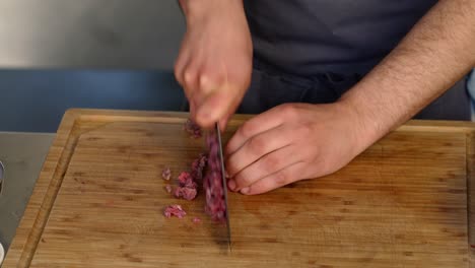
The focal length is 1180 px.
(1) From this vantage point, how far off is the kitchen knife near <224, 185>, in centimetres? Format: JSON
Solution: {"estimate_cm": 134.8}
